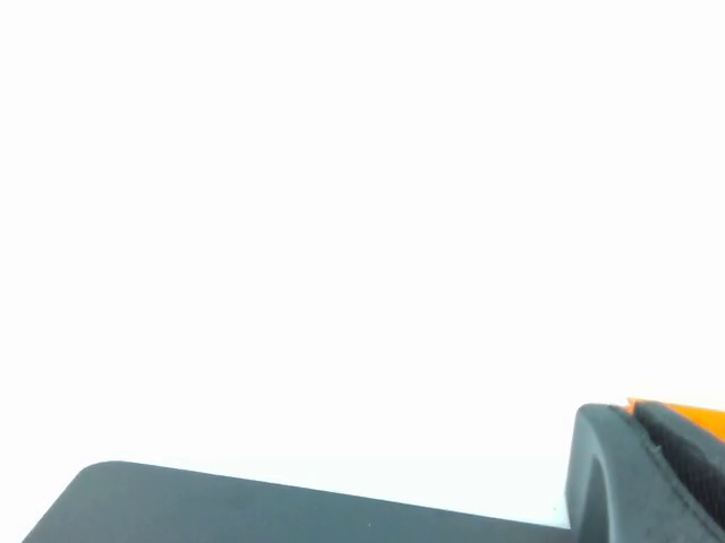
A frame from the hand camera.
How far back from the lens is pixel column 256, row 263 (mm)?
Approximately 571mm.
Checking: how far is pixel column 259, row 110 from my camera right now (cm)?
Approximately 54.2cm.
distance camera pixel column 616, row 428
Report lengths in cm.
Approximately 9.9cm.
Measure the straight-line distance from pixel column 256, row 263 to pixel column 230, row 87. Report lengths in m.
Approximately 0.141m.
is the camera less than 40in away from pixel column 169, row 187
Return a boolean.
True
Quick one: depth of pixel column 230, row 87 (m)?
Approximately 0.538m.
